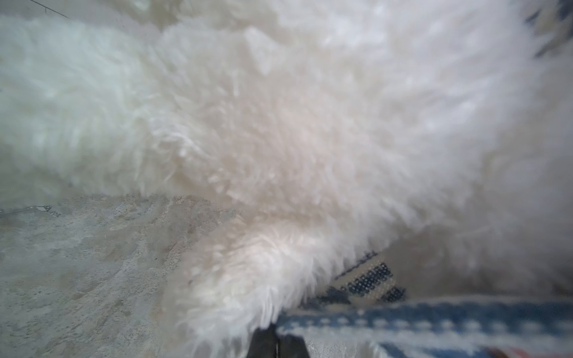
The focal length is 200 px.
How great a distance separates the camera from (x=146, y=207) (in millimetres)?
289

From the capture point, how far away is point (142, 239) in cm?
25.9

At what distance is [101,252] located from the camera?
0.738ft

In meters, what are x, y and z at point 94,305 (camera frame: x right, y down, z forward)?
(-0.178, 0.105, 0.195)

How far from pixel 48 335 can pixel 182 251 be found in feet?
0.433

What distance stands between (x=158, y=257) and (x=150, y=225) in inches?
1.79

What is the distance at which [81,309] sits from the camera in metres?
0.189

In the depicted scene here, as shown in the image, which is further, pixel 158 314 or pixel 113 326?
pixel 158 314

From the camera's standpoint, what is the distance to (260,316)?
71mm

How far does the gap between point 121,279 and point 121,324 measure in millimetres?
42

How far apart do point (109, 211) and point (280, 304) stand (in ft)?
0.905

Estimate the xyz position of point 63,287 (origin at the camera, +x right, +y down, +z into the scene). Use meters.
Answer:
(-0.204, 0.086, 0.191)

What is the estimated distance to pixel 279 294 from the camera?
0.076 m

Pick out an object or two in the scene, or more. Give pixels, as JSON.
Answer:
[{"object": "fur", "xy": [279, 124]}, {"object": "striped band", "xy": [434, 316]}]

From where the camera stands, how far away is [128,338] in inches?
7.67

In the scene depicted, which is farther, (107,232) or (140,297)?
(107,232)

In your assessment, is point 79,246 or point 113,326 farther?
point 79,246

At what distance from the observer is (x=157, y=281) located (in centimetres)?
23.9
